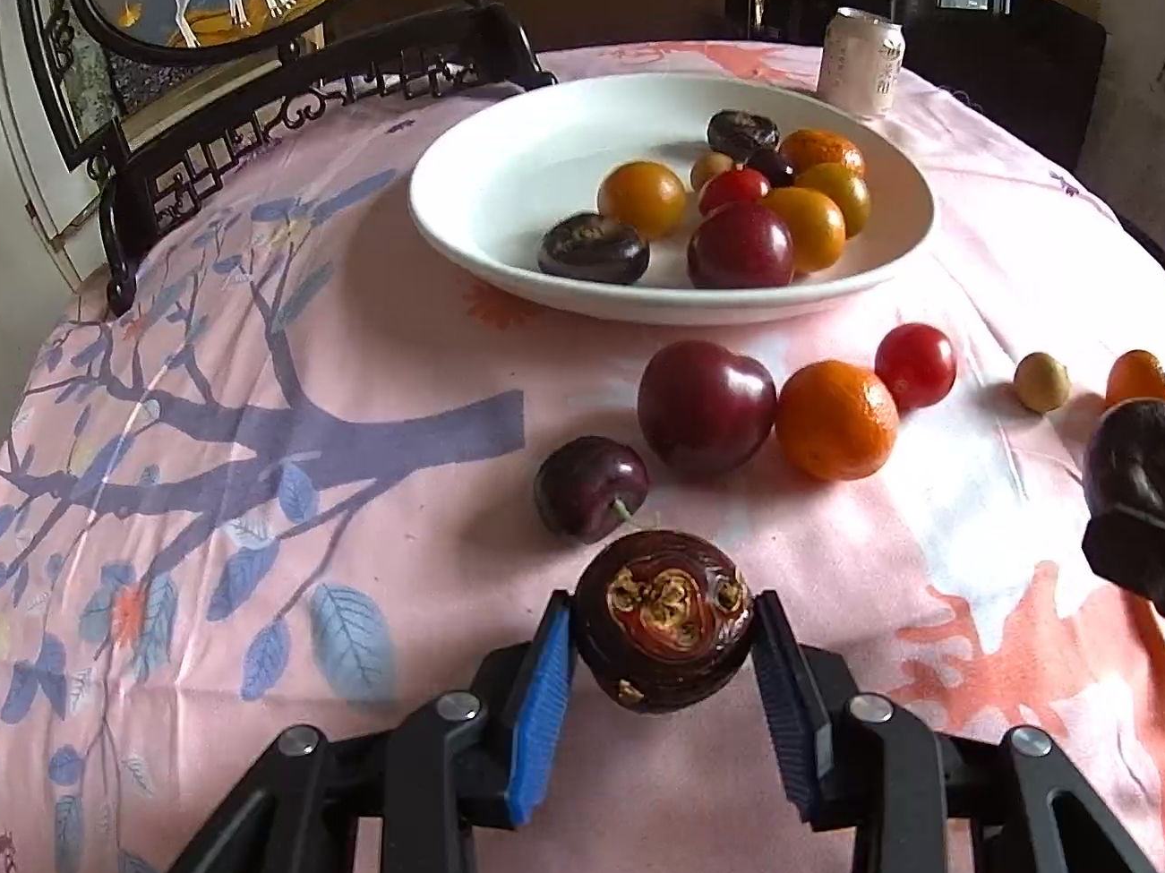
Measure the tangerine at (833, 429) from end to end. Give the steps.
True span: about 3.5 cm
Edge pixels: (817, 479), (855, 366)
Apparent span = sqrt((855 - 817)^2 + (479 - 366)^2) = 119 px
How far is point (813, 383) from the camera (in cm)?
15.2
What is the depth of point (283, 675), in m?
0.126
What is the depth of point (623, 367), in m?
0.192
